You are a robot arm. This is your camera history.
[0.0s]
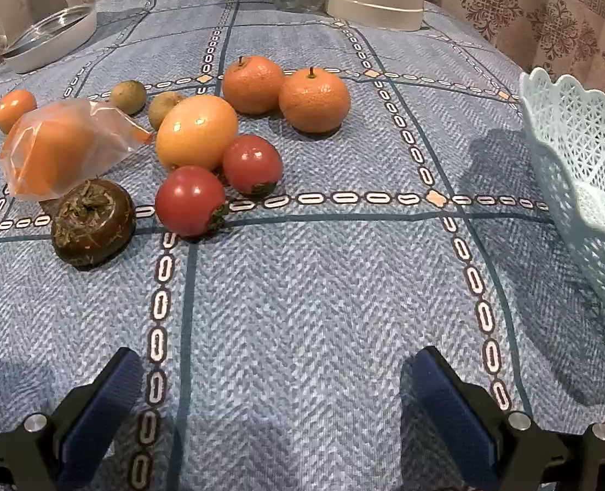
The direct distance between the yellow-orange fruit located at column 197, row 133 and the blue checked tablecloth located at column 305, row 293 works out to 8.6 centimetres.
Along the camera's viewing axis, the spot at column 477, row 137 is 19.6 centimetres out.
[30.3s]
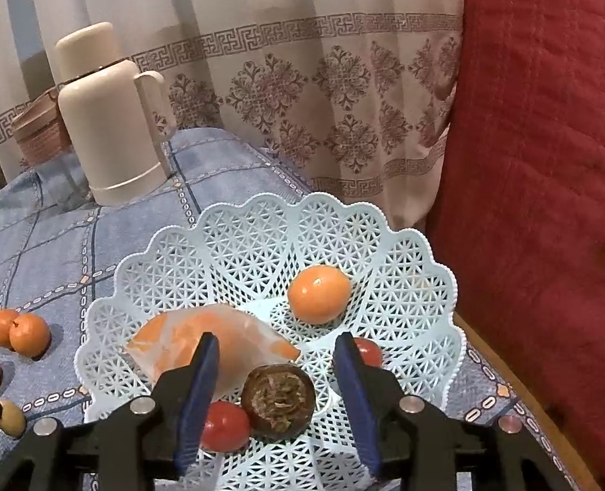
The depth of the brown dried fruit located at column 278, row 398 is 16.0 centimetres.
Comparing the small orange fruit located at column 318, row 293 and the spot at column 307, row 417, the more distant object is the small orange fruit located at column 318, row 293.
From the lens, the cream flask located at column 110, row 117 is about 34.6 centimetres away.
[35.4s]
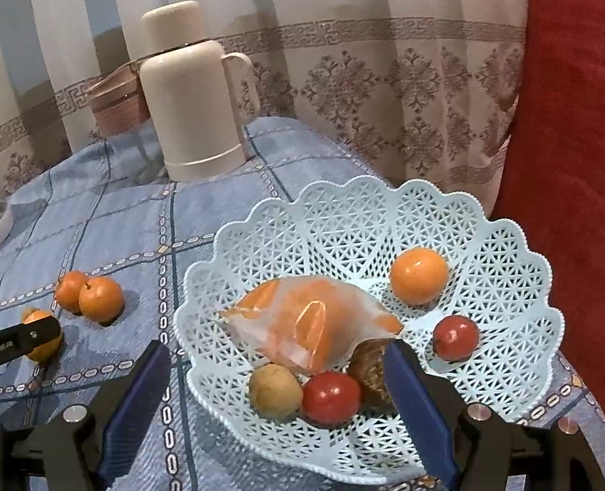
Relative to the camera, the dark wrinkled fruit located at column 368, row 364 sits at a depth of 16.5 centimetres.
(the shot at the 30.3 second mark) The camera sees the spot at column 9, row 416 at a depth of 14.6 centimetres.
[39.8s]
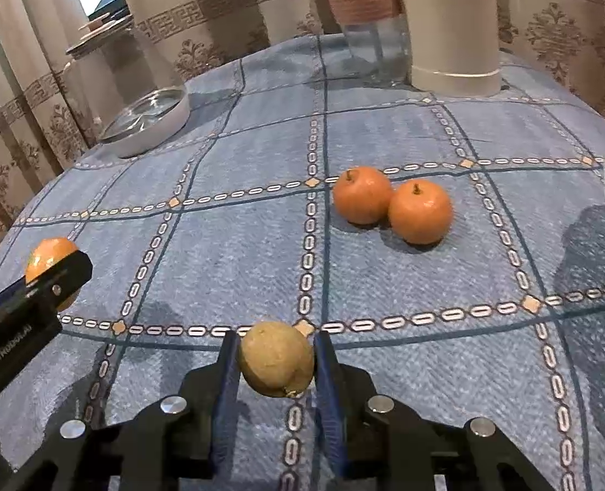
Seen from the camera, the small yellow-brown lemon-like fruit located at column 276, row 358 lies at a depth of 10.4 centimetres.
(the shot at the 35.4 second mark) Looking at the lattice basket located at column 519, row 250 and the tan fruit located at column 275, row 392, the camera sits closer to the tan fruit.
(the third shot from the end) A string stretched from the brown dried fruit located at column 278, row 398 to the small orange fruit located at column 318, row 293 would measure 7.2 centimetres.
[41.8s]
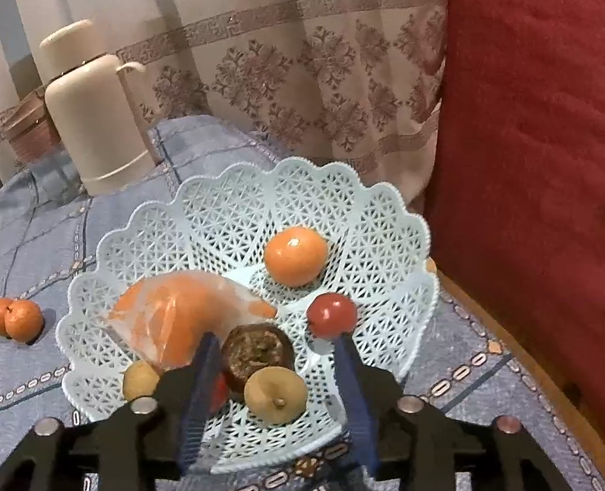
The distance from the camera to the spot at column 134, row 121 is 39.6 centimetres.
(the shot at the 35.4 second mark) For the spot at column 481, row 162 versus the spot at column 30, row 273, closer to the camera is the spot at column 30, row 273.
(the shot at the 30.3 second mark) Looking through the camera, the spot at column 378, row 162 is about 81.3 centimetres away.
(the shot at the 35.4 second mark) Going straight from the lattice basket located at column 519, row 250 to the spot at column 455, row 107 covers 70.9 centimetres.
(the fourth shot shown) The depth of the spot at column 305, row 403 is 14.4 centimetres.
